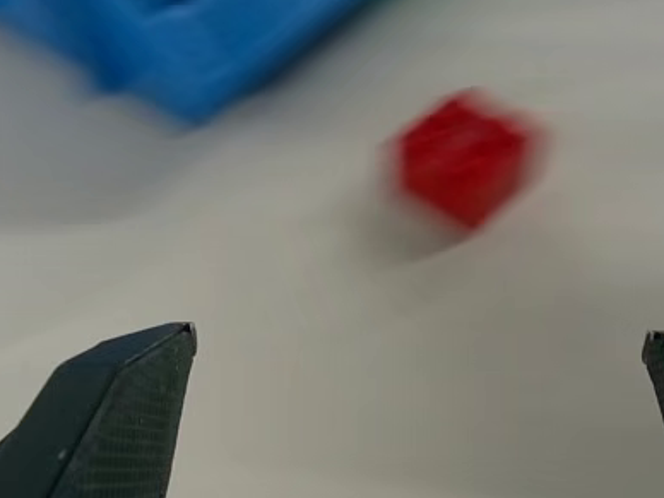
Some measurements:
I'd like the distance from the camera to the red block at pixel [464, 158].
=> about 18.7 cm
Depth reading at the spot at pixel [456, 293]?
=> about 17.5 cm
Depth reading at the spot at pixel [505, 240]?
=> about 18.4 cm
How much distance separates the camera from the spot at pixel [189, 48]?
=> about 20.2 cm
How far off is the spot at pixel [175, 380] from whoever took this picture?
=> about 9.3 cm
